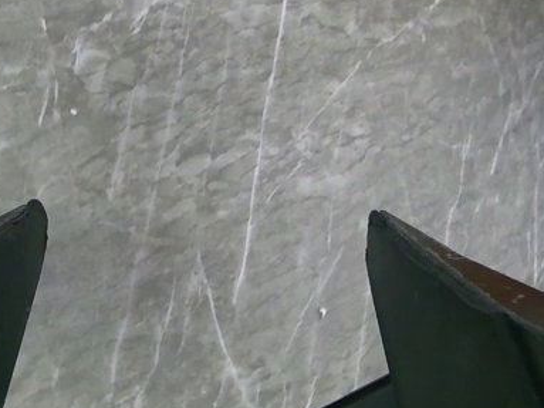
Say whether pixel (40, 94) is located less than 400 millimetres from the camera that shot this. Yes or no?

Yes.

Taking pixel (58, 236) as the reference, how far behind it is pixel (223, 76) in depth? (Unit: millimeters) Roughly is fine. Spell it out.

Sixty-one millimetres.

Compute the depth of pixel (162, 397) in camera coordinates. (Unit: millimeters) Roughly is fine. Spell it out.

Three hundred seventy-six millimetres.

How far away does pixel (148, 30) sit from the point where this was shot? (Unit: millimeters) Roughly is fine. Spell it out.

Three hundred fifty-nine millimetres.

